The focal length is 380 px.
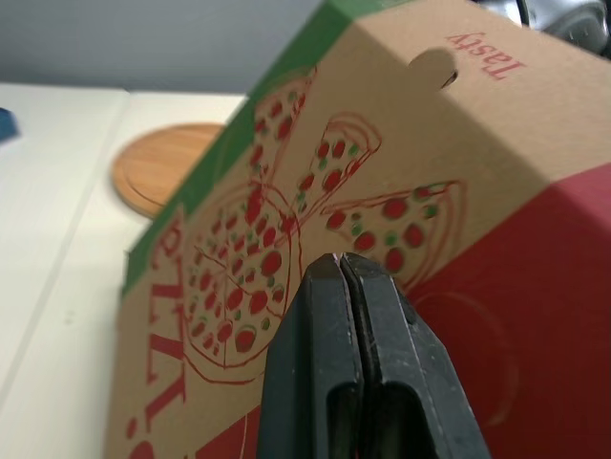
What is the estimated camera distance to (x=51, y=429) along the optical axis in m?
0.228

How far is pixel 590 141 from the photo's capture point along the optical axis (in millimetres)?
83

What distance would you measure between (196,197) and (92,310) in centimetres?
15.3

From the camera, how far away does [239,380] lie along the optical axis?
0.138 meters

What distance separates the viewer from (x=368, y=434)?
62mm

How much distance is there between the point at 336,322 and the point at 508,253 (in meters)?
0.044

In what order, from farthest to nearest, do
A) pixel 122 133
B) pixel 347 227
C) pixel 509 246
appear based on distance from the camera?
1. pixel 122 133
2. pixel 347 227
3. pixel 509 246

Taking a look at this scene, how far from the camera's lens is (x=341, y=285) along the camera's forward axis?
0.074 metres

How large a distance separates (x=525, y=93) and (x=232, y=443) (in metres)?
0.140

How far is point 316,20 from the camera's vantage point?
6.98 inches

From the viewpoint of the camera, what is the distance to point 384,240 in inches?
4.31

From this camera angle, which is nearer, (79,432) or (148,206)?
(79,432)

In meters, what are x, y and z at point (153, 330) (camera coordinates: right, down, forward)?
(-0.087, 0.058, 0.214)

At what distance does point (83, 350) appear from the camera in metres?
0.270

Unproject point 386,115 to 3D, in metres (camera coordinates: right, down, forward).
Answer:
(0.026, -0.037, 0.122)

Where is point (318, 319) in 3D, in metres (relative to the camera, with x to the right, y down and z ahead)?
(0.002, 0.016, 0.066)

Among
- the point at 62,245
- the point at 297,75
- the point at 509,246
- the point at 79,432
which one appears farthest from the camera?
the point at 62,245

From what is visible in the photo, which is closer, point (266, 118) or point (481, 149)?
point (481, 149)

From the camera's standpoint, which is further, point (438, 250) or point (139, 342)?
point (139, 342)

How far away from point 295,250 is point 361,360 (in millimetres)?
80

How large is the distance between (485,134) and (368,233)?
0.042 m

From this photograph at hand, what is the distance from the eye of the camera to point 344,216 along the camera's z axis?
125mm

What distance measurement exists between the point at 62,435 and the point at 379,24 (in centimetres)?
28.2
